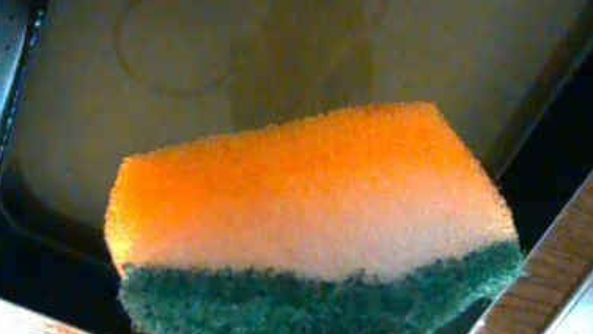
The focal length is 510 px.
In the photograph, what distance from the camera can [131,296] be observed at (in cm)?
6.0

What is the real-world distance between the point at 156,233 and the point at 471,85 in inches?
6.07

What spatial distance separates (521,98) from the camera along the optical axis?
0.188 metres

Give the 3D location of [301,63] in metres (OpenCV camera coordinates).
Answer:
(0.002, -0.037, 0.185)

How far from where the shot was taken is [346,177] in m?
0.063

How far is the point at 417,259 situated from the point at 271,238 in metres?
0.018

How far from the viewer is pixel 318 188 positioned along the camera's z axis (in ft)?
0.206

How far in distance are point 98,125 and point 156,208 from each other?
14.4 cm

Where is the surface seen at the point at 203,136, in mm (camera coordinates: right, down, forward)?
(-35, -12, 195)

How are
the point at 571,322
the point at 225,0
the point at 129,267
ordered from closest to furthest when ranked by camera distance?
the point at 129,267 → the point at 225,0 → the point at 571,322

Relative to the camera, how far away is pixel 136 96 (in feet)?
0.621

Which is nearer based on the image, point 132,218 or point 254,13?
point 132,218

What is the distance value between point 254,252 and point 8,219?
0.177 meters

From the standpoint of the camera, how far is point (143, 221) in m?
0.062

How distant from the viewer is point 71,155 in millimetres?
196

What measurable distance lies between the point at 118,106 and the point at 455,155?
153 millimetres

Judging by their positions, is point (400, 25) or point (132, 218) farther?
point (400, 25)

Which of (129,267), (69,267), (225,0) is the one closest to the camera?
(129,267)

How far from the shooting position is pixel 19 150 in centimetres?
19.3

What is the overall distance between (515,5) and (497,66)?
2.1 centimetres

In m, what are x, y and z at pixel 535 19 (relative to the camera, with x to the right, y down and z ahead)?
(0.083, -0.051, 0.178)

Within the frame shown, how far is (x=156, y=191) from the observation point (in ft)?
0.209

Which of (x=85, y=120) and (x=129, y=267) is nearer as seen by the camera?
(x=129, y=267)
